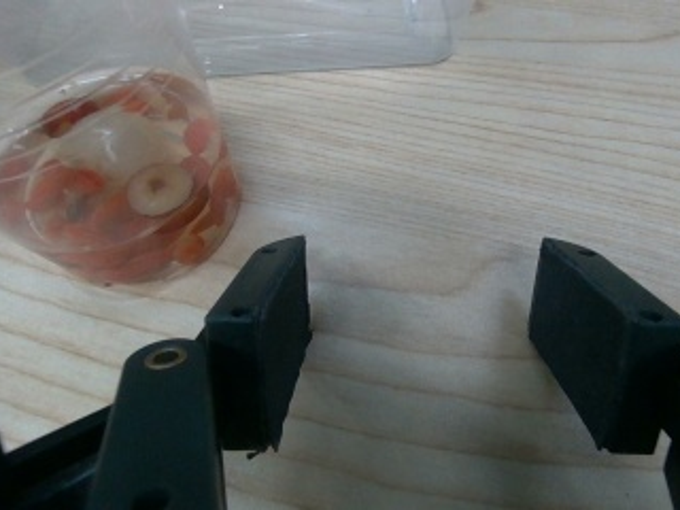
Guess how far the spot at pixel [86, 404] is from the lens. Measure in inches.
about 4.2 in

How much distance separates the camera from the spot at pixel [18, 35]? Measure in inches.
about 6.4 in

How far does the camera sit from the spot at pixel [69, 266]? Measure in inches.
about 4.4 in

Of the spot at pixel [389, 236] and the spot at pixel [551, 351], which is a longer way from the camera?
the spot at pixel [389, 236]

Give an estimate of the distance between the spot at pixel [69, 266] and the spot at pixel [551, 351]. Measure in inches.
about 4.2 in

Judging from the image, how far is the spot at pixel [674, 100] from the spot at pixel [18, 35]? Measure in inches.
about 8.4 in

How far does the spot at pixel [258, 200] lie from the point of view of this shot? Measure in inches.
about 5.0 in

